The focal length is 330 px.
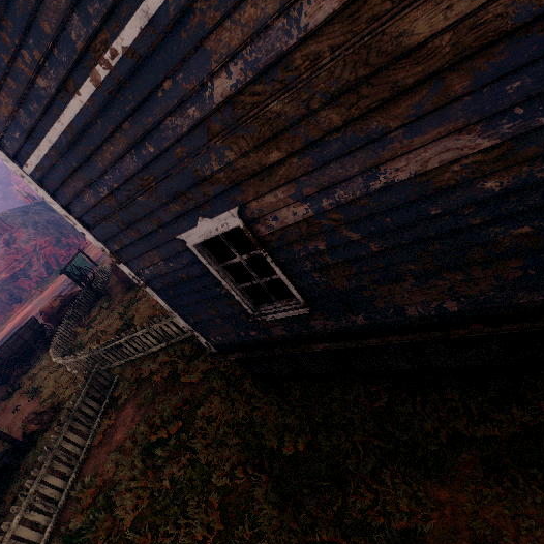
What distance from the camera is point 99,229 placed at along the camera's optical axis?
449 cm

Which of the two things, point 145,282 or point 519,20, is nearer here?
point 519,20

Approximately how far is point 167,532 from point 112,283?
16.6m

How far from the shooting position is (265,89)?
2.66 metres

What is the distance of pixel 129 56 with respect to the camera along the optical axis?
108 inches

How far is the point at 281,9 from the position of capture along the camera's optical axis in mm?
2264

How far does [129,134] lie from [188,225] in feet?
3.73

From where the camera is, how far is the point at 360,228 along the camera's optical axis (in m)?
3.30

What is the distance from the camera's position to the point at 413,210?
9.90 feet

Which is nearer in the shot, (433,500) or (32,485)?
(433,500)

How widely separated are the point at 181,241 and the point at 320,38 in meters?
2.67

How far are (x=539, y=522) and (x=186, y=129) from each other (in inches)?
196

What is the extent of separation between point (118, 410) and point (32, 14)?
8677mm

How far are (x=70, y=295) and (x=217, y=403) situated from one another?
15106 millimetres

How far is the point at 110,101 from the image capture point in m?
3.10

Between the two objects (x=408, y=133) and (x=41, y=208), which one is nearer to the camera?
(x=408, y=133)

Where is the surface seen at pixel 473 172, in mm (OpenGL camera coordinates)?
(1523, 756, -2657)

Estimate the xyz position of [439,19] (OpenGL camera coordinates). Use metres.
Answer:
(0.99, 1.51, -2.10)

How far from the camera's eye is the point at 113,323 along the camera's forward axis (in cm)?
1380

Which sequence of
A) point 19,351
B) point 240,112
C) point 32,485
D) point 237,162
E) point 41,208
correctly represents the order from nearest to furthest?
point 240,112, point 237,162, point 32,485, point 19,351, point 41,208

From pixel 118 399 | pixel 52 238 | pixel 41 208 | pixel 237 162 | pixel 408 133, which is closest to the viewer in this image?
pixel 408 133

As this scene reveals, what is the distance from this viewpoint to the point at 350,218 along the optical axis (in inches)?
128

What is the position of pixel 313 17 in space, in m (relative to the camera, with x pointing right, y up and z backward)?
(0.27, 1.67, -2.25)
